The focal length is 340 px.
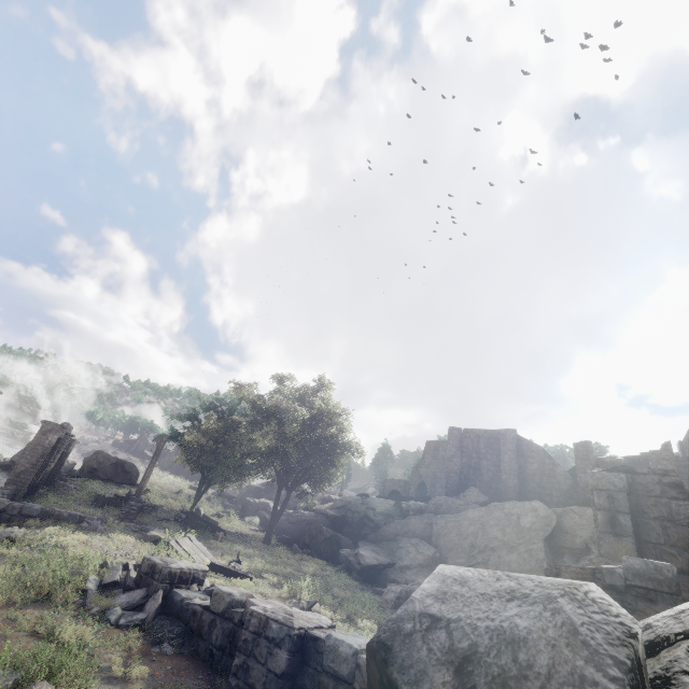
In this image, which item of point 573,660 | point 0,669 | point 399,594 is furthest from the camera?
point 399,594

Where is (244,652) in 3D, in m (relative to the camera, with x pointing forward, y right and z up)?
(6.41, -1.85, -5.74)

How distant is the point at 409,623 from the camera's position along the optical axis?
117cm

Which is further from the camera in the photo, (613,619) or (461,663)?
(613,619)

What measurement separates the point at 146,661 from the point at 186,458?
92.2 ft

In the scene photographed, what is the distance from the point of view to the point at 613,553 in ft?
23.7

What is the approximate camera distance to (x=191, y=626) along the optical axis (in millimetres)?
7879

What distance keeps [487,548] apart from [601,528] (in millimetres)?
17819

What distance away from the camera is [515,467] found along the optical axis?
1136 inches

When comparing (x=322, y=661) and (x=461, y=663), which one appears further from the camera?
(x=322, y=661)

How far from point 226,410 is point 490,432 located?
103ft

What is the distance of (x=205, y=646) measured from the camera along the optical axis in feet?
24.2

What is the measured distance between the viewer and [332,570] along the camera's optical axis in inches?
878

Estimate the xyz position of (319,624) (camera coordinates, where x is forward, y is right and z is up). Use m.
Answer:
(6.68, -0.49, -5.44)

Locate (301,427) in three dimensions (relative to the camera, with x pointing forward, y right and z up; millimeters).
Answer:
(26609, -3285, -6444)

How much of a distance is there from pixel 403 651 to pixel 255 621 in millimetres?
7305

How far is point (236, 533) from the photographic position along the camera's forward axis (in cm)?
2659

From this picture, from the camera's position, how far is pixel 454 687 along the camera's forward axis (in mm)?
954

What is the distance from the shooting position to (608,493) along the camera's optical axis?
26.3 ft

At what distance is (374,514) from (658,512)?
27.0 meters

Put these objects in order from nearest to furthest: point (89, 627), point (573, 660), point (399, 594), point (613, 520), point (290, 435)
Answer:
point (573, 660)
point (89, 627)
point (613, 520)
point (399, 594)
point (290, 435)

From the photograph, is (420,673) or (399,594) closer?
(420,673)

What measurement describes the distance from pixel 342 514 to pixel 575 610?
35.4 m
